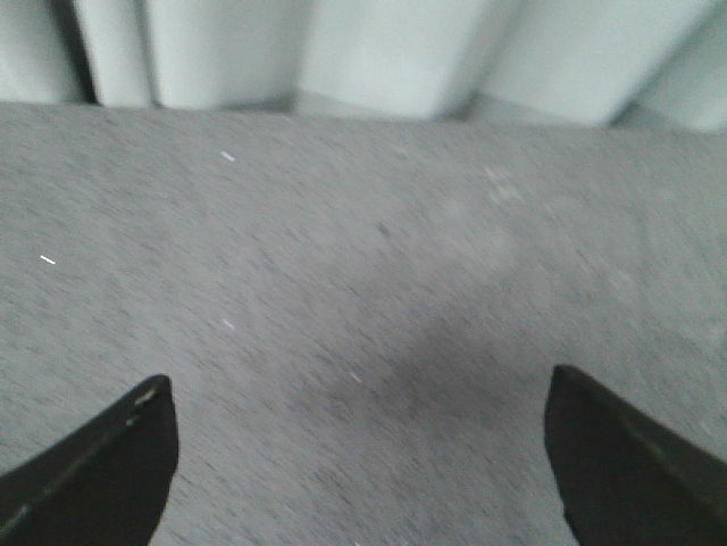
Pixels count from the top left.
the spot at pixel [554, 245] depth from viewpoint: 46.3 centimetres
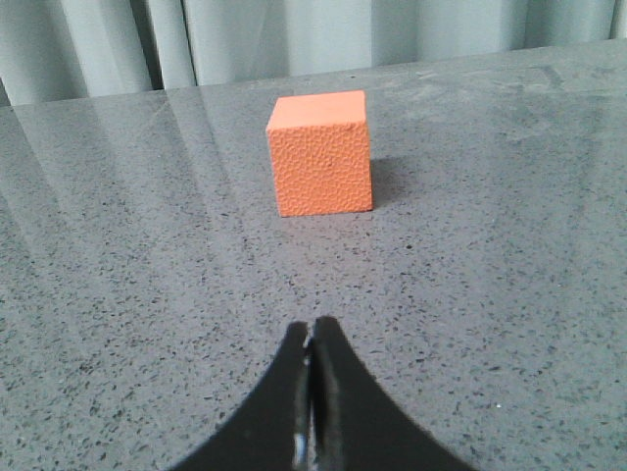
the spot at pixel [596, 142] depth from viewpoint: 35.1 centimetres
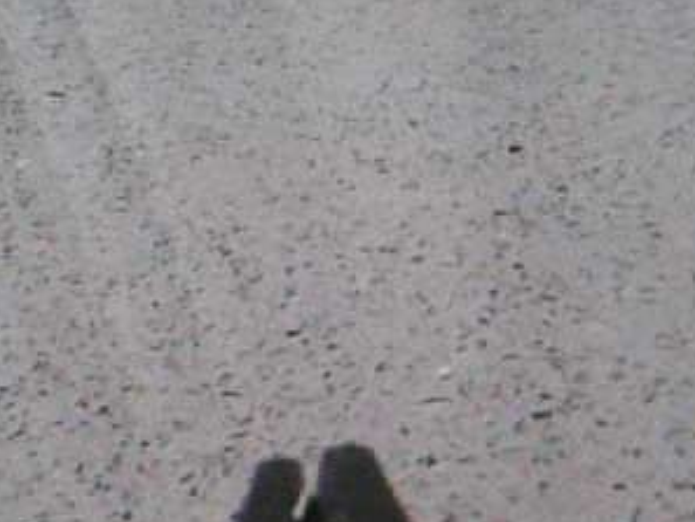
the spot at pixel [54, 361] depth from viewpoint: 21.7 centimetres
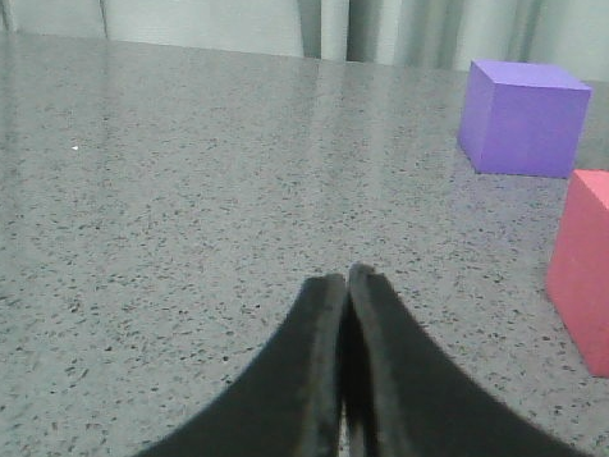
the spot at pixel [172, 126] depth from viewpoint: 43.5 centimetres
